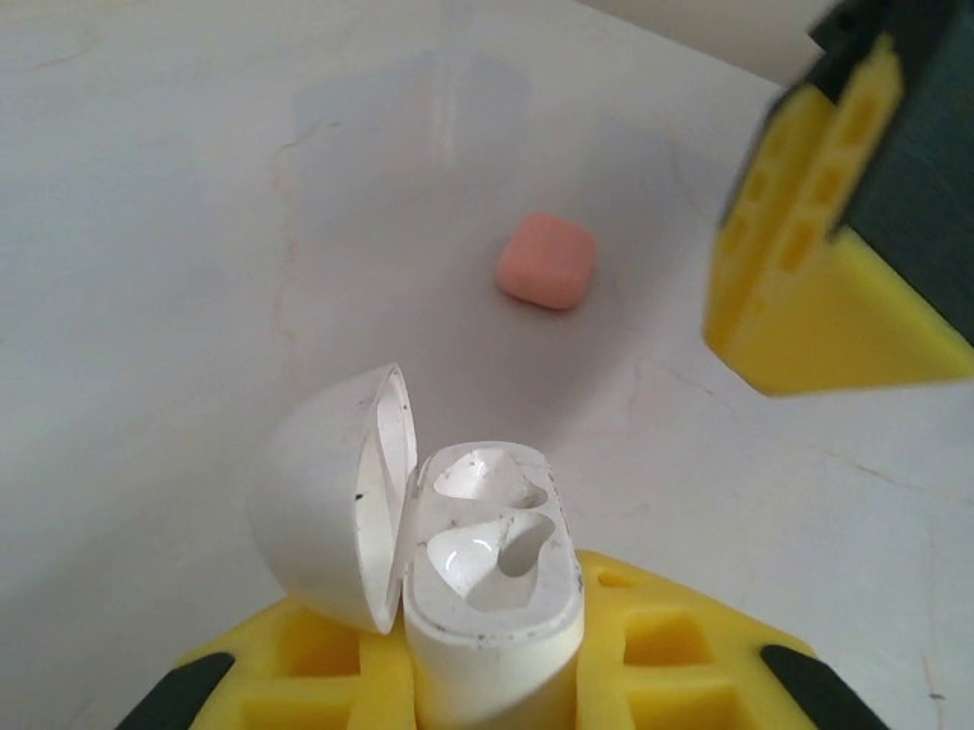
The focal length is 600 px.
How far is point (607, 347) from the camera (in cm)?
28.6
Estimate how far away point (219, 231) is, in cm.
29.6
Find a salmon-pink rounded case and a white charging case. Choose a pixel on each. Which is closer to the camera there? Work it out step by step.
Salmon-pink rounded case: at (547, 259), depth ≈ 29.1 cm
White charging case: at (490, 584), depth ≈ 6.9 cm
Compare the depths: 6.9 < 29.1
Closer to the camera: white charging case
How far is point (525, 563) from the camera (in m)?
0.07
